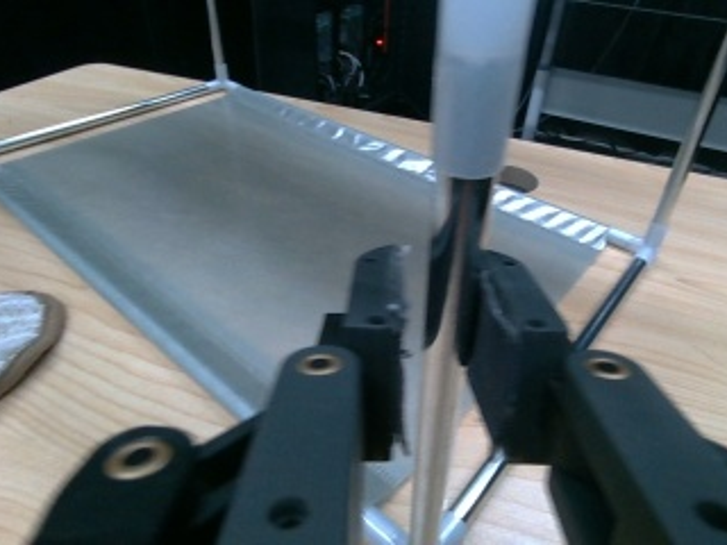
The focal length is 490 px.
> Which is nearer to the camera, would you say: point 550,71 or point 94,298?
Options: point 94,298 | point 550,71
point 94,298
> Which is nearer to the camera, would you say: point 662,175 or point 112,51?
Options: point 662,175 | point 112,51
point 662,175
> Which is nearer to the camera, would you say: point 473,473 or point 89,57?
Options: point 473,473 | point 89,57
point 473,473
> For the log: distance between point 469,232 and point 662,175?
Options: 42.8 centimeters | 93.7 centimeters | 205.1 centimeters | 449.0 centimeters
42.8 centimeters
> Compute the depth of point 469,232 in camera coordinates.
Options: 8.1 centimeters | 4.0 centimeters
8.1 centimeters
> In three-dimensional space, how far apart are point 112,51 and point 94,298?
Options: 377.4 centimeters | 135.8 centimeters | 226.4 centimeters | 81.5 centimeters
135.8 centimeters
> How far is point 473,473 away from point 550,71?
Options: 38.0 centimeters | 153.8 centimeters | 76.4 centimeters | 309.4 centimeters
153.8 centimeters
